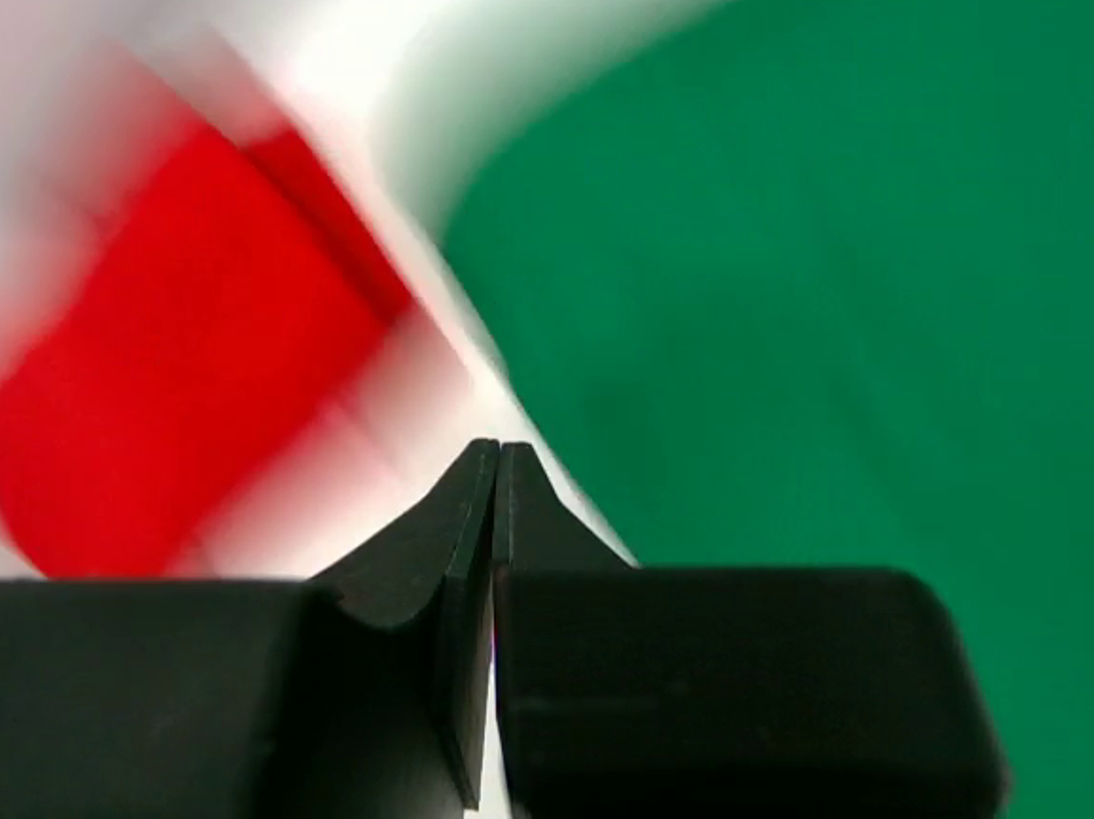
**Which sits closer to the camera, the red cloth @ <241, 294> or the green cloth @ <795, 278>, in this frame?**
The green cloth sits closer.

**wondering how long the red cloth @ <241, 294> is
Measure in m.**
Around 0.265 m, longest side.

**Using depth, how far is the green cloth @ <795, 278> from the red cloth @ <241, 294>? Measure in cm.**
Straight line: 25.3 cm.

